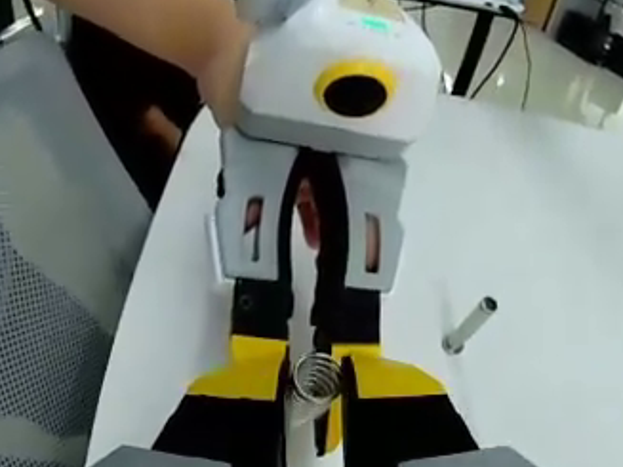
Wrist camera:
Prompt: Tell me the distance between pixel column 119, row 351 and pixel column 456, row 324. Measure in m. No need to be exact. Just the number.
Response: 0.24

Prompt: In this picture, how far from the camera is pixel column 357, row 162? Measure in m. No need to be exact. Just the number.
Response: 0.17

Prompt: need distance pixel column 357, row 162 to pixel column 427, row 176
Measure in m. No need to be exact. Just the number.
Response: 0.25

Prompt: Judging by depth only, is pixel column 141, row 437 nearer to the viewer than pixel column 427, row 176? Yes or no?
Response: Yes.

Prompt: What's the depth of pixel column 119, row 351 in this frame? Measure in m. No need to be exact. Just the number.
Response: 0.23

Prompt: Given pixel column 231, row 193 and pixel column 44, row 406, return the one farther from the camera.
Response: pixel column 44, row 406

